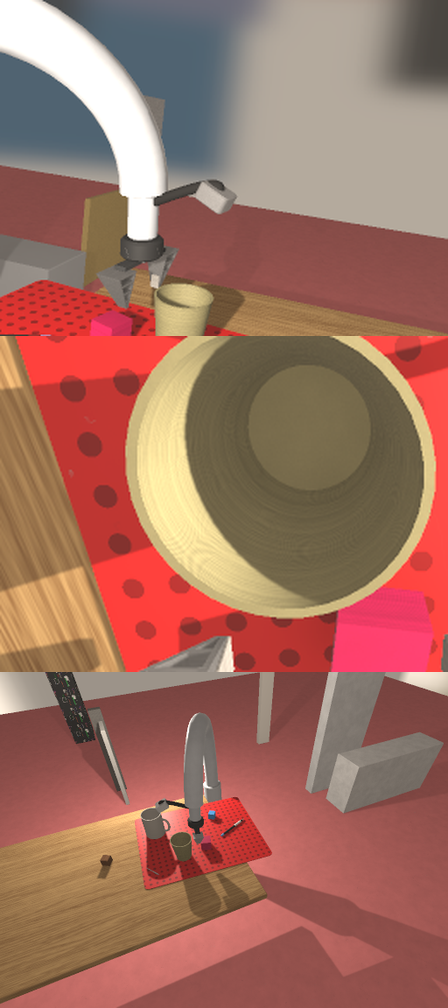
By what amount is the cup near (280, 463) deeper than the point at (330, 522)?
A. 2.1 in B. 1.3 in
B. 1.3 in
distance camera the block near (381, 650)
A. 8.0 in B. 5.4 in
A. 8.0 in
Given the point at (345, 408) and the point at (95, 589), return the one farther from the camera.
A. the point at (345, 408) B. the point at (95, 589)
B. the point at (95, 589)
Measure the straight-line distance from the cup near (280, 463) to the block near (381, 650).
A. 3.5 in B. 5.6 in
A. 3.5 in
Tell me the distance from the camera to the point at (122, 568).
A. 22.7 in B. 10.5 in
B. 10.5 in
Looking at this photo, what's the depth of the point at (9, 379)?
A. 10.0 in B. 20.1 in
A. 10.0 in
